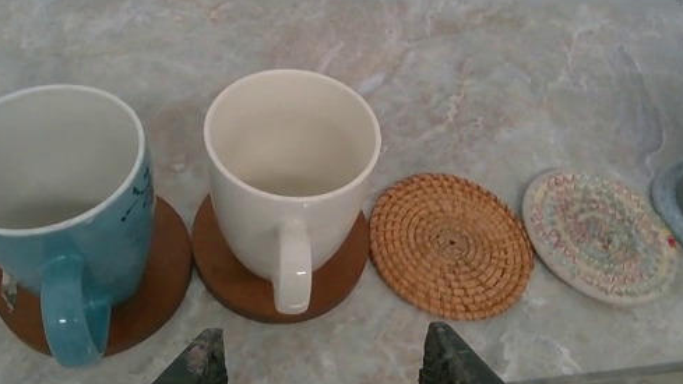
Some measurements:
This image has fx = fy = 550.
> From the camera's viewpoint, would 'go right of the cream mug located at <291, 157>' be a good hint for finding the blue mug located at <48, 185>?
no
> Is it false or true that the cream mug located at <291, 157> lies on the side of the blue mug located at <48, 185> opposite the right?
false
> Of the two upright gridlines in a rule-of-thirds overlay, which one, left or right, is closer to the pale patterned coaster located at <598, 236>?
right
